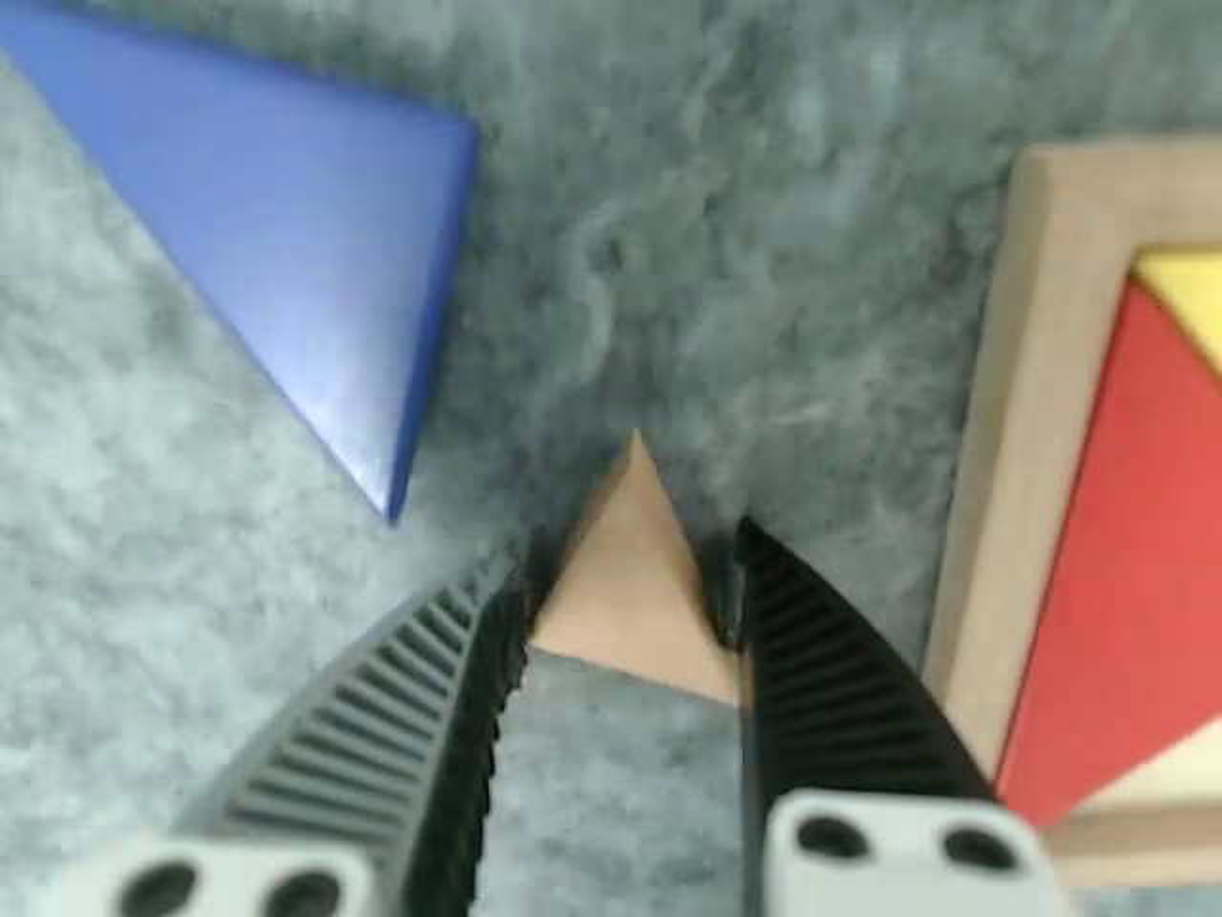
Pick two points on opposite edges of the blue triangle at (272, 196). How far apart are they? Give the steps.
Real span ~ 2.8 cm
Edges: (182, 272), (395, 95)
Span in the image = sqrt((395 - 182)**2 + (272 - 95)**2) = 277 px
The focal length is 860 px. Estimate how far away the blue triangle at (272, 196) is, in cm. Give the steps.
Distance = focal length * real span / span in the image = 860 * 2.8 / 277 = 8.7 cm
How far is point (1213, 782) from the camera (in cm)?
13.6
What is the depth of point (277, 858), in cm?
7.1
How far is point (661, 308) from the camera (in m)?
0.096
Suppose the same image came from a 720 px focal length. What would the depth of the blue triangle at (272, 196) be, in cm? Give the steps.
Distance = focal length * real span / span in the image = 720 * 2.8 / 277 = 7.3 cm
